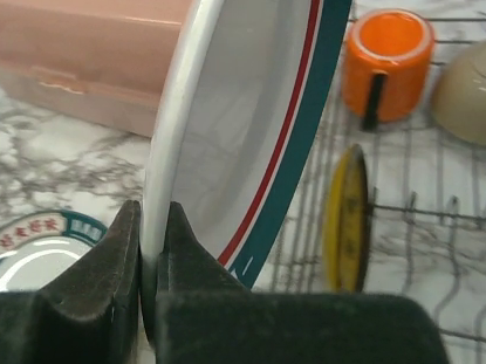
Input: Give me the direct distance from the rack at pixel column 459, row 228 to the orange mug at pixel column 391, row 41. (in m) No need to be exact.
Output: 0.19 metres.
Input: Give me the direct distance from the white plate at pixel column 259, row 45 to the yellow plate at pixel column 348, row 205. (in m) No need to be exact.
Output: 0.22 metres.
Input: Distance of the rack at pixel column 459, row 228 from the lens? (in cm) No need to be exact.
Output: 44 centimetres.
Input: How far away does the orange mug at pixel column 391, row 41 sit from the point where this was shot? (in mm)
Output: 453 millimetres.
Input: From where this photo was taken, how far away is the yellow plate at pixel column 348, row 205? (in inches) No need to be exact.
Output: 14 inches.
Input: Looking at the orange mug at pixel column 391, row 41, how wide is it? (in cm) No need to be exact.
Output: 8 centimetres.
